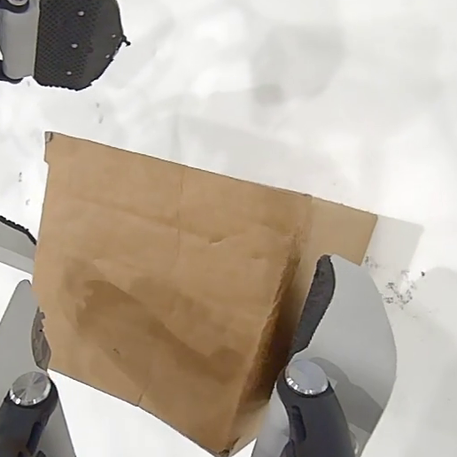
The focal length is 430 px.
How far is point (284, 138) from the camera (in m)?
0.191
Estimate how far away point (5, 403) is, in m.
0.085
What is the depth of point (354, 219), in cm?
15.6
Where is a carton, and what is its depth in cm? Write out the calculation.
Pixel: (165, 285)
Edge pixels: (156, 416), (215, 174)
Apparent span = sqrt((215 - 156)^2 + (416 - 174)^2) = 249 px
Physical span: about 7.6 cm
Depth = focal length * physical span / apparent span = 430 * 7.6 / 249 = 13.1 cm
